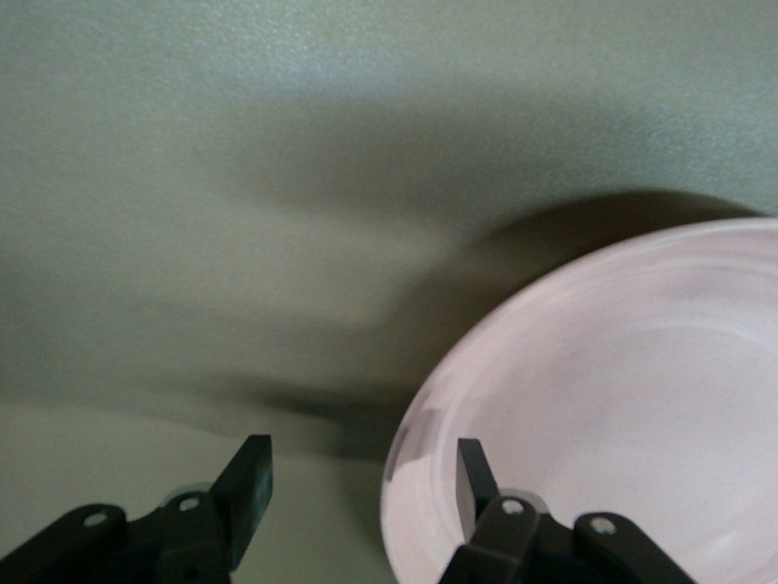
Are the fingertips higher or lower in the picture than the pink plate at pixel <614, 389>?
In the picture, the fingertips appear lower than the pink plate at pixel <614, 389>.
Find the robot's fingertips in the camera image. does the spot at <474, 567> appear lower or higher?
In the camera image, the spot at <474, 567> appears lower than the robot's fingertips.
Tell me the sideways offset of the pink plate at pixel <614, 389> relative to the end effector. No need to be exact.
Probably 9 cm right.
